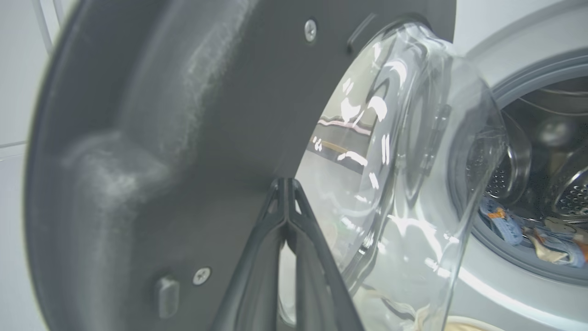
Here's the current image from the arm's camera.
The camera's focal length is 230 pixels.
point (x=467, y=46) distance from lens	31.2 centimeters.
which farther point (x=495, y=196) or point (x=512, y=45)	Point (x=495, y=196).
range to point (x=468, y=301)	41.1 centimeters.
